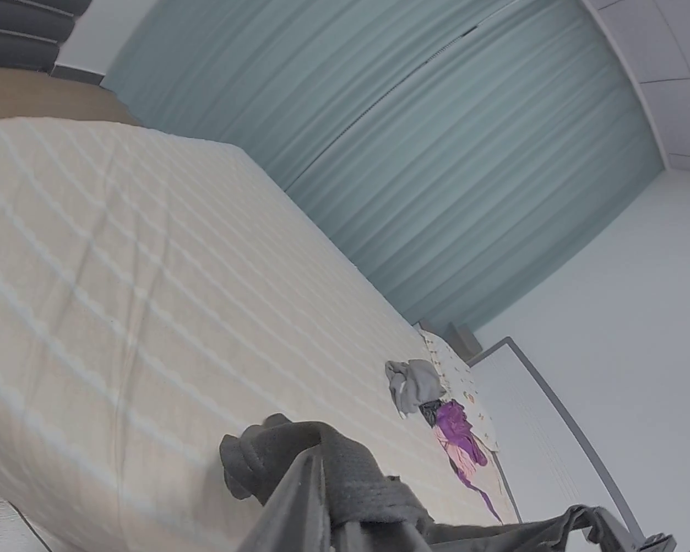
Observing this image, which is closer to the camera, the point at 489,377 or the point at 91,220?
the point at 91,220

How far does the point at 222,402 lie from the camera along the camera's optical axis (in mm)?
344

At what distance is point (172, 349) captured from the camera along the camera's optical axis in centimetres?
33.6

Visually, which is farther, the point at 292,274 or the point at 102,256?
the point at 292,274

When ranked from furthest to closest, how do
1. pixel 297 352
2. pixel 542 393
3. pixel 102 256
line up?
pixel 542 393 > pixel 297 352 > pixel 102 256

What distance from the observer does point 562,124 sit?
1532 mm

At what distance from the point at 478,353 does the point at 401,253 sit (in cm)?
88.6

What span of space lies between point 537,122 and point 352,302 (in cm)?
171.0

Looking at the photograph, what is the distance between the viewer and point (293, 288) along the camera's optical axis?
0.767m

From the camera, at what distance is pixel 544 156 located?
1.618m

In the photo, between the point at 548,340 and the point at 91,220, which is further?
the point at 548,340

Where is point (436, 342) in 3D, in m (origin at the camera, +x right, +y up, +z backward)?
(0.550, -0.389, -1.636)

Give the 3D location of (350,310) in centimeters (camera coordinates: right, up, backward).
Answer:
(2.0, -12.2, -101.7)

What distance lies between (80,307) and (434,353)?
1.577 meters

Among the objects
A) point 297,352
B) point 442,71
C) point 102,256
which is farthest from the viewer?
point 442,71

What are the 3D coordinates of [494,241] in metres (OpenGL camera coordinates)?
(1.026, 0.252, -1.842)

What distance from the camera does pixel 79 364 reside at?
0.219m

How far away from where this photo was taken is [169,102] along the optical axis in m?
1.567

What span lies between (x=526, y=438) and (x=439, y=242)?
1.277 m

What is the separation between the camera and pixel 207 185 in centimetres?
77.4

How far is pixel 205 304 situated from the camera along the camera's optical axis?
44.7cm

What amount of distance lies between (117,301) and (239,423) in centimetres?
23.5

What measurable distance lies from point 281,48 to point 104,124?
4.546 ft
